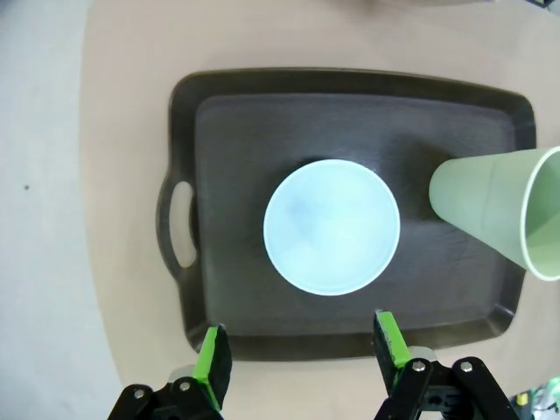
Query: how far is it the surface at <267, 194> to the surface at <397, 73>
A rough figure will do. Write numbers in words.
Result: one hundred eighty-six millimetres
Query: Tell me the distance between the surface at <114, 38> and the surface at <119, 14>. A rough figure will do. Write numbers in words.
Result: twenty-nine millimetres
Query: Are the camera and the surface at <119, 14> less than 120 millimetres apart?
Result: no
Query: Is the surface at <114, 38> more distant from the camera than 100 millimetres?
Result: yes
